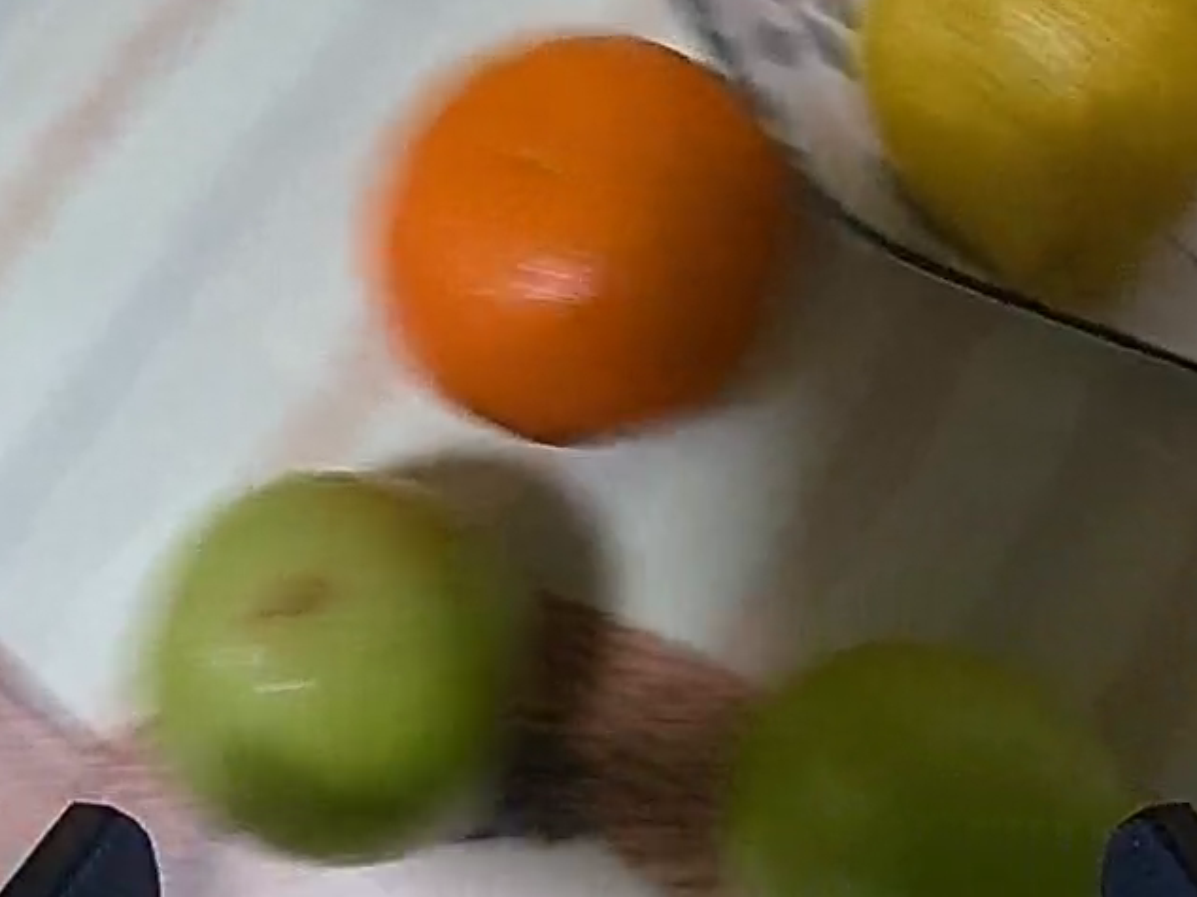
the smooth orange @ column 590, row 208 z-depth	15.1 centimeters
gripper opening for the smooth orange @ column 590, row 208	5.6 centimeters
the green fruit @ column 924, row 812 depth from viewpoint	13.6 centimeters
